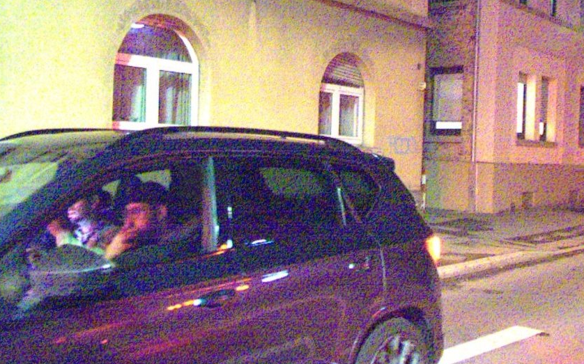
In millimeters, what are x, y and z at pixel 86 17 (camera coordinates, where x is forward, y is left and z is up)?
(7850, 2412, 1854)

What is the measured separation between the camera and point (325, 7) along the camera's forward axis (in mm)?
11179

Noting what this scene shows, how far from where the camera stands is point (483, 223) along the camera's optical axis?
1386 cm

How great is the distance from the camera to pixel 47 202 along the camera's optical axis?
7.43ft

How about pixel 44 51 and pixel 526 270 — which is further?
pixel 526 270

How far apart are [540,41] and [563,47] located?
147cm

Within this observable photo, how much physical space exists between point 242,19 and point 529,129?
10.5 metres

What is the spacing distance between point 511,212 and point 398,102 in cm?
464

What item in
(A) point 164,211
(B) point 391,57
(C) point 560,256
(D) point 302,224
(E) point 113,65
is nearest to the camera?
(A) point 164,211

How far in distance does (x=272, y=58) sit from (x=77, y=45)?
3335 mm

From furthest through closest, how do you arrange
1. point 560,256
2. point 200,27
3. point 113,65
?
1. point 560,256
2. point 200,27
3. point 113,65

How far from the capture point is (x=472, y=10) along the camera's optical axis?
16284 millimetres

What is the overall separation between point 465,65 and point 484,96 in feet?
2.86

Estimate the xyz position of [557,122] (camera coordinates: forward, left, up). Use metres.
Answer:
(18.78, -6.88, 1.51)

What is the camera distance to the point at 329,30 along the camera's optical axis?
11325 mm

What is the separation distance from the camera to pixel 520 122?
17.9 m

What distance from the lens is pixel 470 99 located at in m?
16.4

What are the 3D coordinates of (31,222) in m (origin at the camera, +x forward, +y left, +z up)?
(3.70, 1.43, -0.21)

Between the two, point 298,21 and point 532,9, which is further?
point 532,9

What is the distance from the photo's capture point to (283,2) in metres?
10.4

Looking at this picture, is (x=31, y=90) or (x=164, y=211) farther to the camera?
(x=31, y=90)

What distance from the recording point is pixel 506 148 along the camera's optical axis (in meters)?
16.4

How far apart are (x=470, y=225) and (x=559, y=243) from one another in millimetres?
1950
